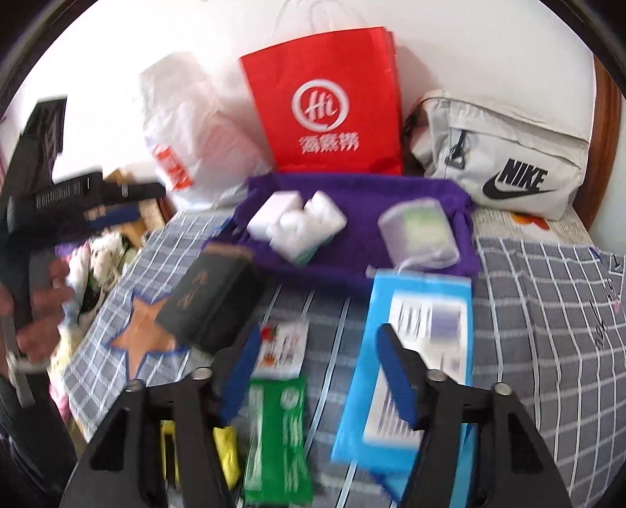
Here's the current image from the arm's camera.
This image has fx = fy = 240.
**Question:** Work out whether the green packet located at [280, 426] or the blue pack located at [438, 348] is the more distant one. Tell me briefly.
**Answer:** The more distant is the green packet.

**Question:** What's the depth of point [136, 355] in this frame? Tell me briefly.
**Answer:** 10.0 in or so.

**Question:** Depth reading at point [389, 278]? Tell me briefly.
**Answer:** About 7.9 in.

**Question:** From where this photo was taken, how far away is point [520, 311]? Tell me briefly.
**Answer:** I'd estimate 7.7 in.

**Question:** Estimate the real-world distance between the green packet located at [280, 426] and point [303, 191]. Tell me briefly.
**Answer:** Straight line: 14.1 in.

